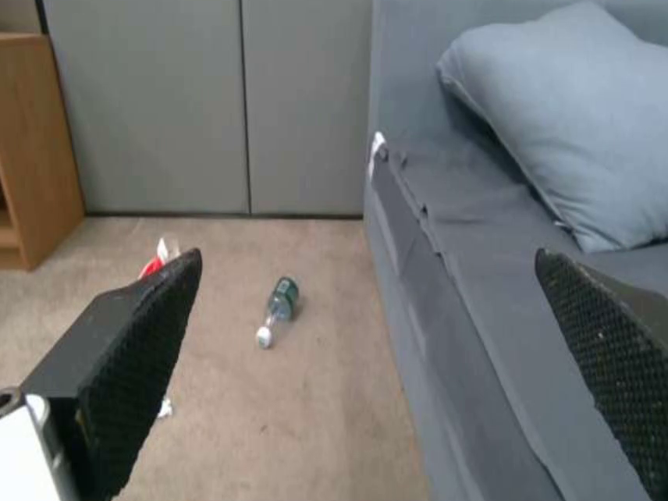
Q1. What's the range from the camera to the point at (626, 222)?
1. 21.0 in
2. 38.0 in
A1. 1

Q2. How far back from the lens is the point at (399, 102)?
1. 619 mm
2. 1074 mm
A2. 2

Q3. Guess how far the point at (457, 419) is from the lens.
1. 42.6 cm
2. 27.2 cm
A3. 1

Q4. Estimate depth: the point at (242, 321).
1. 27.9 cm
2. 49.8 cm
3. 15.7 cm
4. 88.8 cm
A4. 4

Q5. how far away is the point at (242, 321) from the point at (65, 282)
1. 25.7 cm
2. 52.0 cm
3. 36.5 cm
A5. 2

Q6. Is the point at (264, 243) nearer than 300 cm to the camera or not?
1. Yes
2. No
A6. 1

